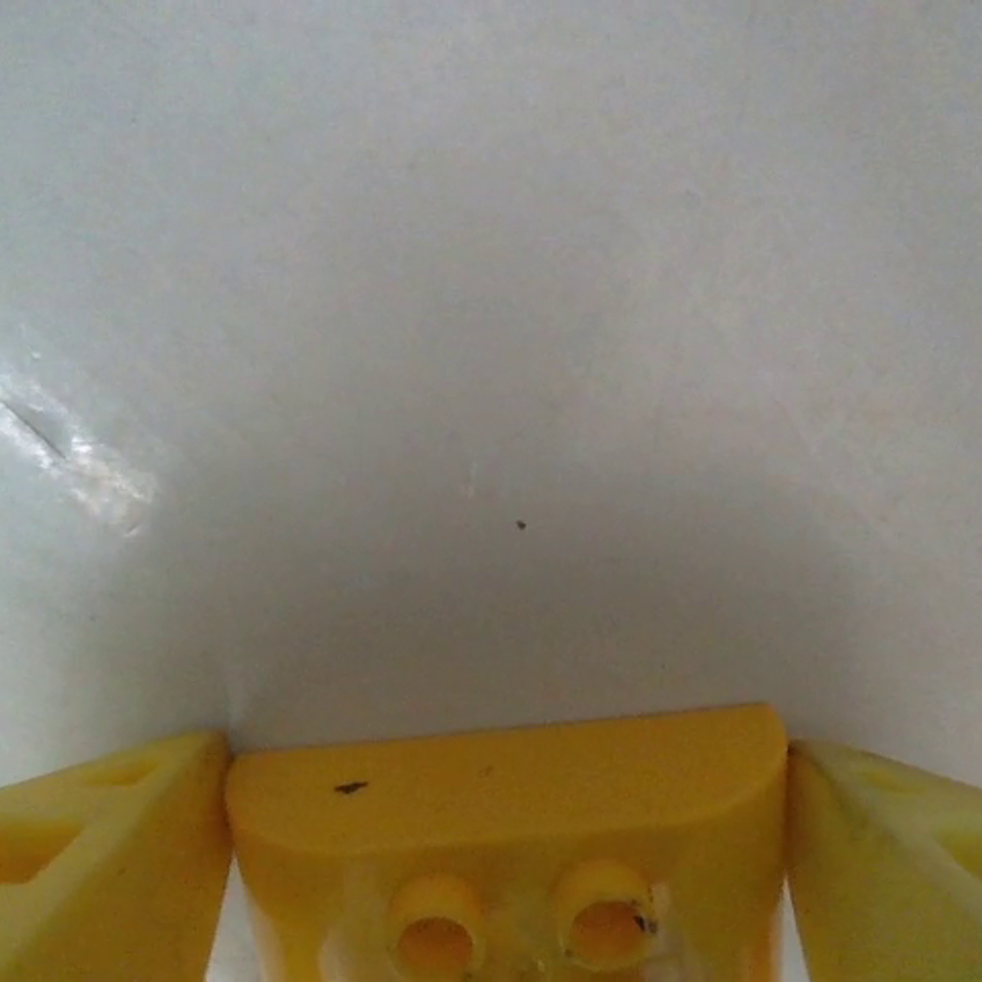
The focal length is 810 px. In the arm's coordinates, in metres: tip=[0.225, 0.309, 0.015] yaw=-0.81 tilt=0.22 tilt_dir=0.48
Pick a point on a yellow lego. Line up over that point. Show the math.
Yellow lego: at (512, 821)
Going straight down, the gripper lands at: (508, 778)
Error right in the image ~ 0.000 m
Error up in the image ~ 0.004 m
Image right, in the arm's axes = (cos(yaw), sin(yaw)) = (cos(-0.81), sin(-0.81)) = (0.689, -0.724)
Image up, in the arm's axes = (-sin(yaw), cos(yaw)) = (0.724, 0.689)
Move = error right * image right + error up * image up = 0.000 * (0.689, -0.724) + 0.004 * (0.724, 0.689) = (0.003, 0.003) m
Target = tip + move = (0.225, 0.309) + (0.003, 0.003) = (0.228, 0.312) m
Length of the move = sqrt(0.003**2 + 0.003**2) = 0.004 m
Lined up already (within 0.02 m)? 0.004 < 0.02, so yes
